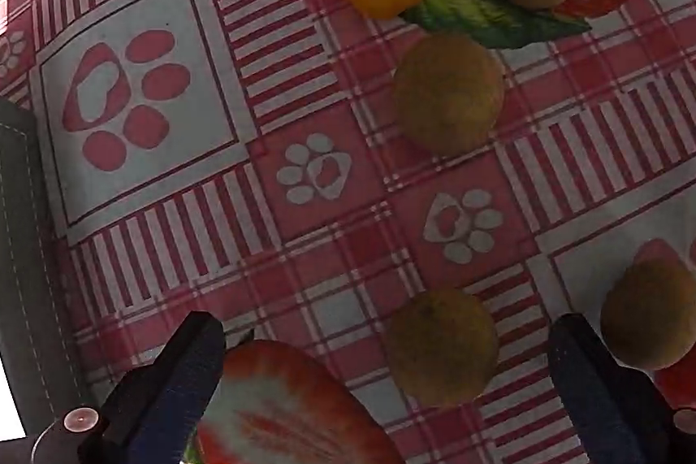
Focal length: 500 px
**Question:** What's the 3D distance the strawberry-print tablecloth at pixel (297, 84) to the brown-green fruit at pixel (440, 345), in cm? Leave out the unit.
**Answer:** 7.7

**Question:** Give your best guess for how wide the brown-green fruit is. Report lengths in cm. Leave out the unit.
**Answer:** 2.5

**Question:** Which object has the greater depth, the strawberry-print tablecloth or the brown-green fruit?
**Answer:** strawberry-print tablecloth

